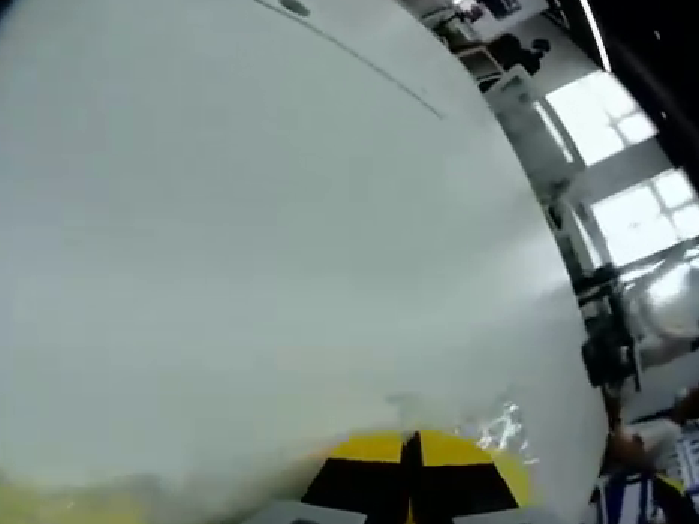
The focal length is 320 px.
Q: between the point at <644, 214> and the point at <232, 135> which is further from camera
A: the point at <644, 214>
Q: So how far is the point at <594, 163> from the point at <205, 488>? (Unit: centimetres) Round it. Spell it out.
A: four hundred fifty-nine centimetres
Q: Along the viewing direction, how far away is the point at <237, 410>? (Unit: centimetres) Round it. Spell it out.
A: ten centimetres
